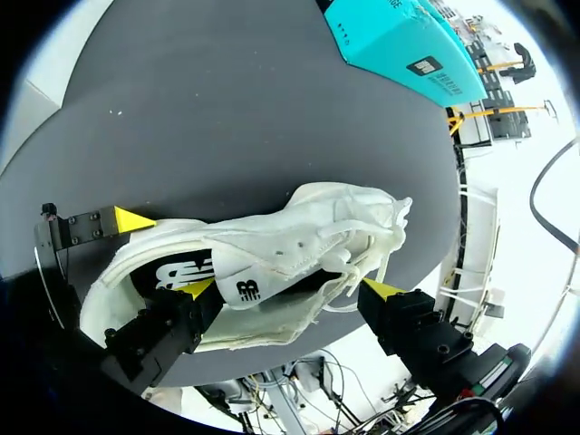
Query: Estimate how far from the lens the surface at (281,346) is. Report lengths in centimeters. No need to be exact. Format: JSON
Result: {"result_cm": 20}
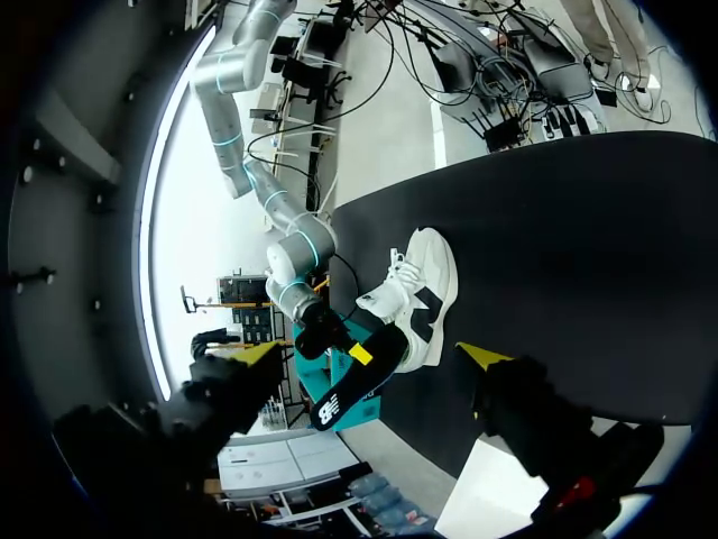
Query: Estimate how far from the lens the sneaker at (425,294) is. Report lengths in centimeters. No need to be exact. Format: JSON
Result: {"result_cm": 41}
